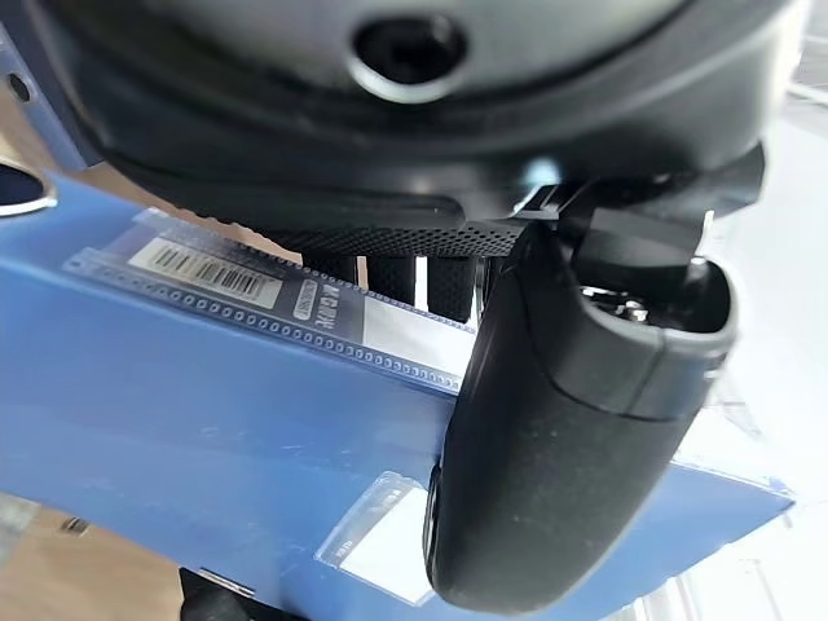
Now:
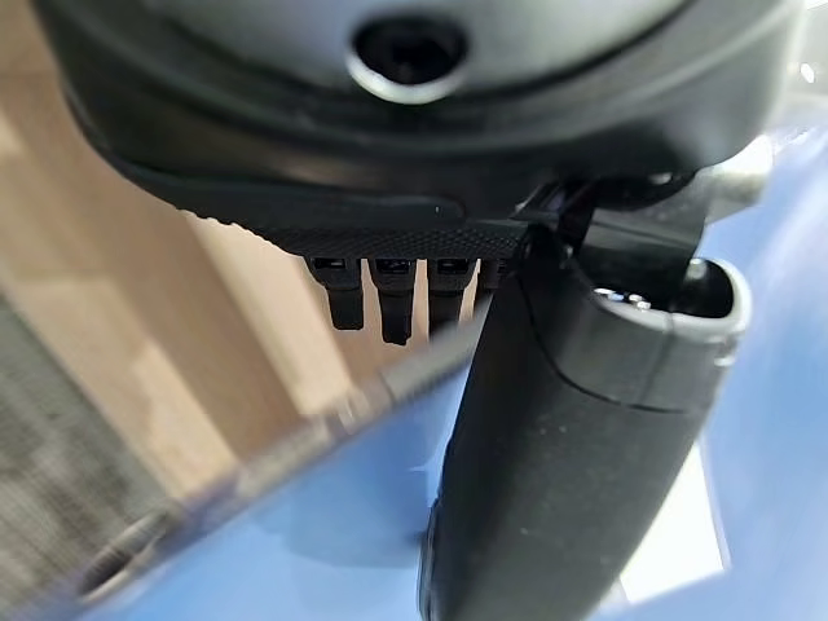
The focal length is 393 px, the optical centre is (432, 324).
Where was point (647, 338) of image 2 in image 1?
on the gripper
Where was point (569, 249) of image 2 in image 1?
on the gripper
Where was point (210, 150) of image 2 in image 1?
on the gripper
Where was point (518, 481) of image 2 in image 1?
on the gripper
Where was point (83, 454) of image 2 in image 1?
out of view
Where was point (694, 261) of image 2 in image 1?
on the gripper
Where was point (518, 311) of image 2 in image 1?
on the gripper
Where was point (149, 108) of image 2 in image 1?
on the gripper
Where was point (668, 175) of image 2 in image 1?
on the gripper
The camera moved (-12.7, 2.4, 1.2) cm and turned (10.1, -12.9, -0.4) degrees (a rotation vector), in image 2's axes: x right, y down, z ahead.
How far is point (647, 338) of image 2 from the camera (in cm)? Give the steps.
In image 1: it moves with the camera, so can't triangulate
Depth by eye ≈ 5.1 cm
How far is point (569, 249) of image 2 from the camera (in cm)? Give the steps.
In image 1: it moves with the camera, so can't triangulate
Depth by eye ≈ 5.8 cm
